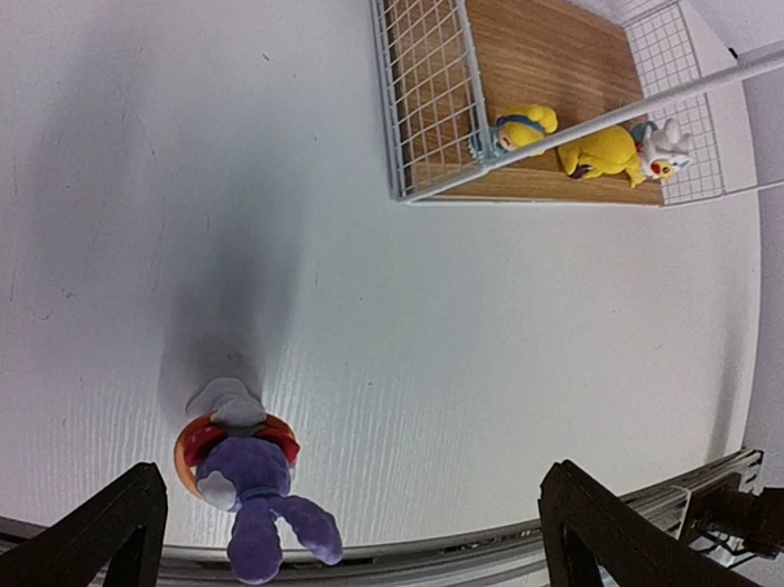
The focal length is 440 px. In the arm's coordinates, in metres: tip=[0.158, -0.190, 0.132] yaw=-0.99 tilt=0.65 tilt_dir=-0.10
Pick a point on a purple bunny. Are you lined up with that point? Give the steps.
Purple bunny: at (244, 477)
Going straight down, the gripper lands at: (261, 404)
Error right in the picture ≈ -0.014 m
Error up in the picture ≈ -0.020 m
Picture right, in the arm's axes = (cos(yaw), sin(yaw)) = (cos(-0.99), sin(-0.99)) = (0.549, -0.836)
Picture up, in the arm's axes = (-sin(yaw), cos(yaw)) = (0.836, 0.549)
Move = error right × picture right + error up × picture up = -0.014 × (0.549, -0.836) + (-0.020) × (0.836, 0.549) = (-0.024, 0.001) m
New position = tip + move = (0.158, -0.190) + (-0.024, 0.001) = (0.134, -0.189) m
Distance to move = √((-0.024)² + 0.001²) = 0.024 m
Lined up (within 0.02 m)? 0.024 ≥ 0.02, so no
